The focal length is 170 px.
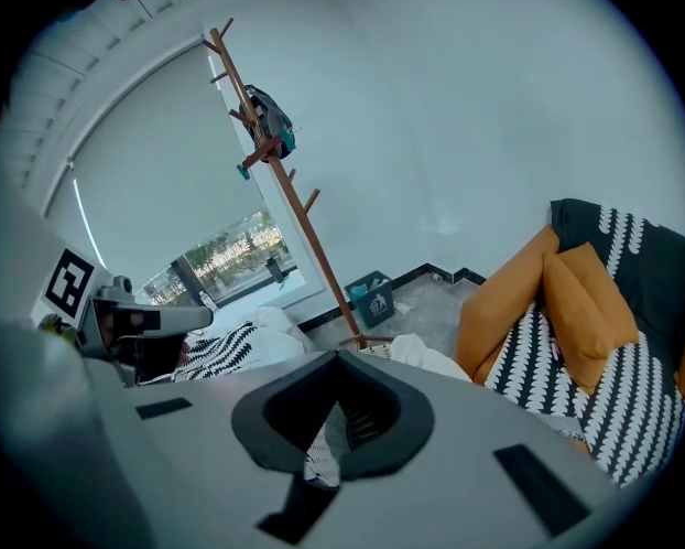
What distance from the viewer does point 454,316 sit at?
35.20 inches

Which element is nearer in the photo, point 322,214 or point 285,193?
point 285,193

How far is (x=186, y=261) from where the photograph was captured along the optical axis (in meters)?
1.09

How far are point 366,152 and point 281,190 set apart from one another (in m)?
0.56

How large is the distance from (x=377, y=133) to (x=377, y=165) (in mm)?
207

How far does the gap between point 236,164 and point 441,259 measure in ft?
5.29

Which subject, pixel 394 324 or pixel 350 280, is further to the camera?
pixel 350 280

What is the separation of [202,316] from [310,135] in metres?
1.05

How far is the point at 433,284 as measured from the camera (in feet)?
3.87

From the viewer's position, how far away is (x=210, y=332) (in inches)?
33.54

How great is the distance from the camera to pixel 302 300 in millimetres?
1128

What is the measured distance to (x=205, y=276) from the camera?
121.3 centimetres

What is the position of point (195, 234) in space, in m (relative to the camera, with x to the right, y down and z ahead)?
(-1.027, -0.281, 0.923)

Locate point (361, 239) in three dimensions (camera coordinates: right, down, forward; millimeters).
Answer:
(128, -230, 1085)

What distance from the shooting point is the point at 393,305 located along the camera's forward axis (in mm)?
1043

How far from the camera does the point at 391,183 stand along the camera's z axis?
0.98 m

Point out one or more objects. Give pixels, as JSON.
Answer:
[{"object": "cream garment", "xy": [427, 353]}]

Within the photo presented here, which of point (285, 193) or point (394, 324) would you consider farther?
point (394, 324)
